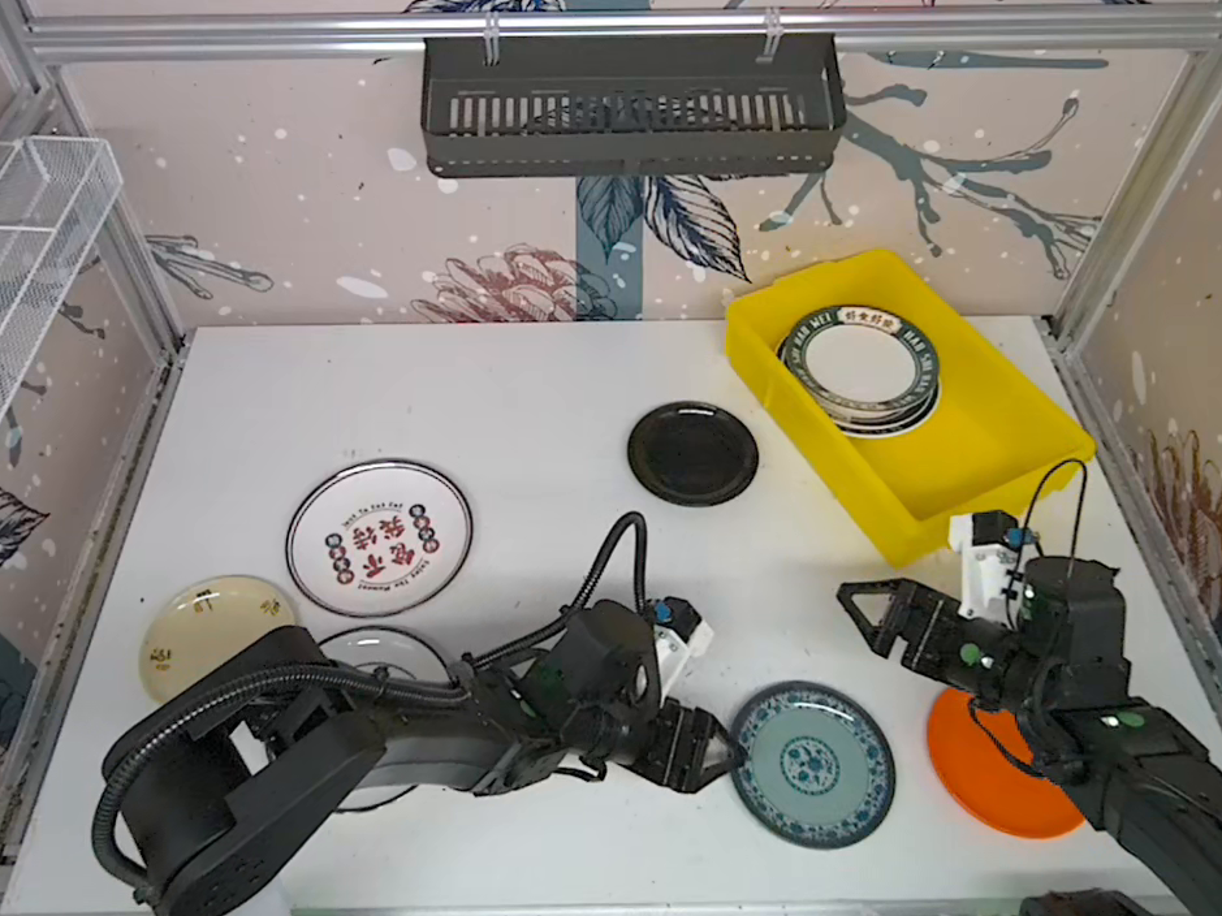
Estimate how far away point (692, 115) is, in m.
1.094
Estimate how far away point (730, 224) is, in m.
1.198
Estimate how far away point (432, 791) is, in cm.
86.1
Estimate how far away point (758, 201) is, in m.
1.165
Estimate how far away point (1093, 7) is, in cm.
96.9
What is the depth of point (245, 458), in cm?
112.6
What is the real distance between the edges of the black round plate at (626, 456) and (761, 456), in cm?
15.5
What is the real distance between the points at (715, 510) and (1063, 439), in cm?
38.7
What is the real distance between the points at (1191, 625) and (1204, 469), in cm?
16.9
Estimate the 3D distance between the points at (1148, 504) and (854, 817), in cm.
57.7
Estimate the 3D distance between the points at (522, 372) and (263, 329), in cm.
35.3
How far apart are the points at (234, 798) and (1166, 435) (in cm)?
106.7
